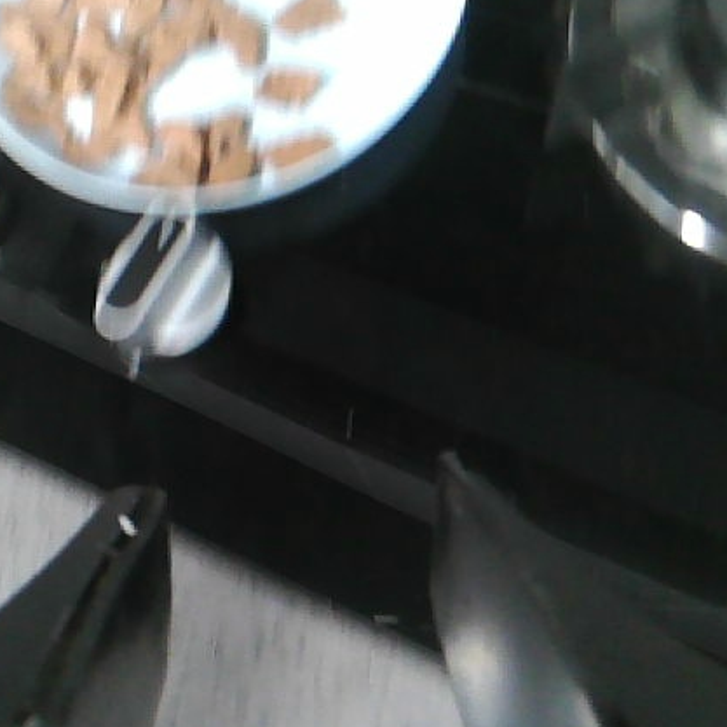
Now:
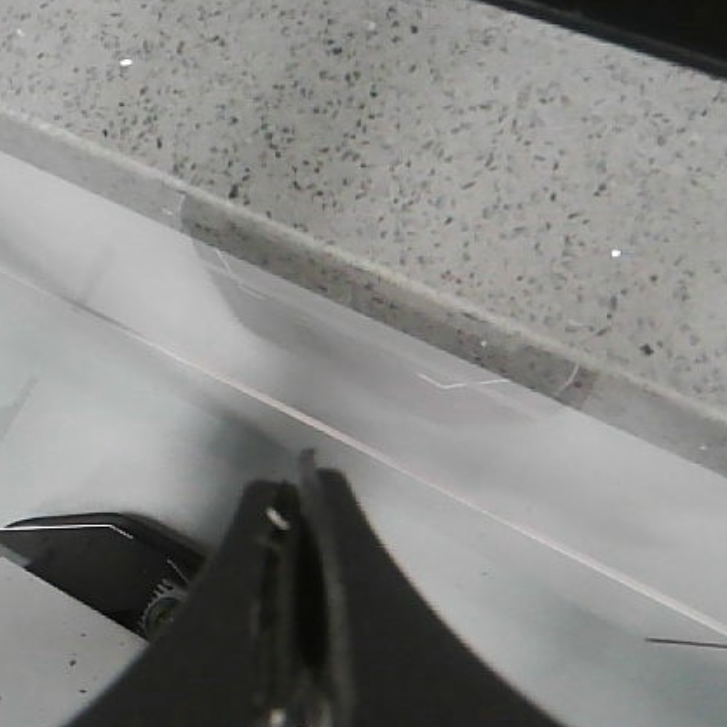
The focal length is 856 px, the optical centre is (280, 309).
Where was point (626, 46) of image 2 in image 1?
hidden
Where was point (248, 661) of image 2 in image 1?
on the gripper
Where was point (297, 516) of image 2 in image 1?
on the gripper
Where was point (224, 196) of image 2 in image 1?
out of view
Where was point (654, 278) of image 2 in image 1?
out of view
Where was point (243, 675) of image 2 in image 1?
on the gripper
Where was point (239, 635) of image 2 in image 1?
on the gripper
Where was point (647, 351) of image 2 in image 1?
out of view
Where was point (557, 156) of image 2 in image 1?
out of view
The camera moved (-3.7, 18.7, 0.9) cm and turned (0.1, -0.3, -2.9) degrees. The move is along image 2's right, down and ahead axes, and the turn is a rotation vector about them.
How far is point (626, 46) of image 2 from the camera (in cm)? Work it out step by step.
In image 1: hidden, so can't triangulate
Estimated depth ≈ 23.2 cm
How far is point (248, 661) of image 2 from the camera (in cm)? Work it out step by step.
In image 1: it moves with the camera, so can't triangulate
Estimated depth ≈ 7.3 cm
